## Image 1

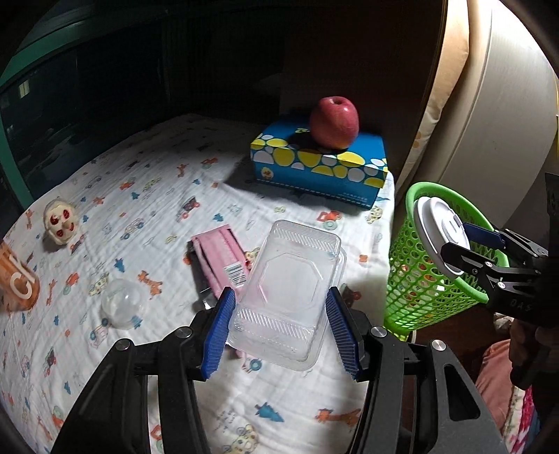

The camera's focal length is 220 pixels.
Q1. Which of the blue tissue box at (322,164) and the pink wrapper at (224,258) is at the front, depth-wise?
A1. the pink wrapper

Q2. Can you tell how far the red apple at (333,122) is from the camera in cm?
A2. 27.1cm

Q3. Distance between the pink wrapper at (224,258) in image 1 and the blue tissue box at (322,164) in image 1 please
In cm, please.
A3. 20.0cm

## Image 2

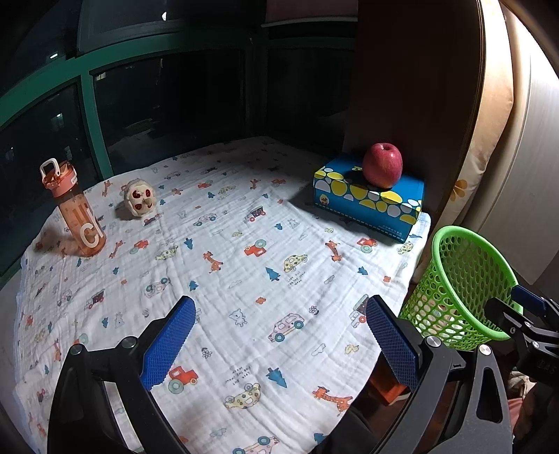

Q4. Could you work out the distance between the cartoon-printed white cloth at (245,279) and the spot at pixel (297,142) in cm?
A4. 63.5cm

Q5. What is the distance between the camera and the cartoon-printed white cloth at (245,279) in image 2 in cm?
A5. 33.2cm

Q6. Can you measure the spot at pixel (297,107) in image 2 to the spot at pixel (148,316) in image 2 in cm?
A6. 79.3cm

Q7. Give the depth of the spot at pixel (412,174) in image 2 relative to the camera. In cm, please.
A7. 42.8cm

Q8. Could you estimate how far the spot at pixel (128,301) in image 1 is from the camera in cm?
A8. 22.9cm

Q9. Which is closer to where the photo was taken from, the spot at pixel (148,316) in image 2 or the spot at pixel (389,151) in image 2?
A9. the spot at pixel (148,316) in image 2

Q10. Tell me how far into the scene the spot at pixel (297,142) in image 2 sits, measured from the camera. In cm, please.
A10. 77.9cm

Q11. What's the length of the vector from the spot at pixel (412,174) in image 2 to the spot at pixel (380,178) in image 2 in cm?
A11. 16.0cm

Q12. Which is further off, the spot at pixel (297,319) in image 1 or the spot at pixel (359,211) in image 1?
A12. the spot at pixel (359,211) in image 1

